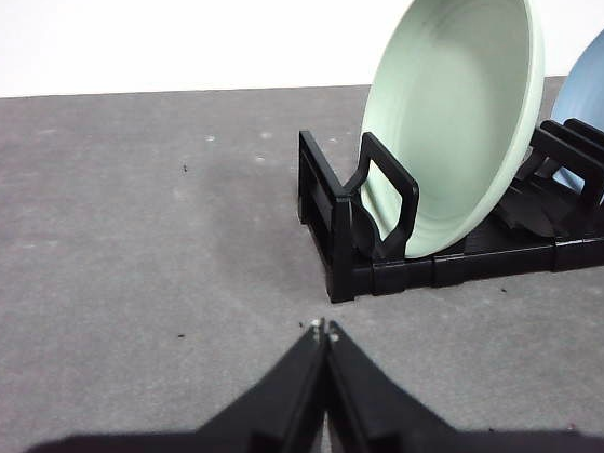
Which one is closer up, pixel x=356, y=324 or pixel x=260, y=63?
pixel x=356, y=324

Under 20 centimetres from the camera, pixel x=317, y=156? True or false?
false

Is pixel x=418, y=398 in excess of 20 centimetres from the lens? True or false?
true

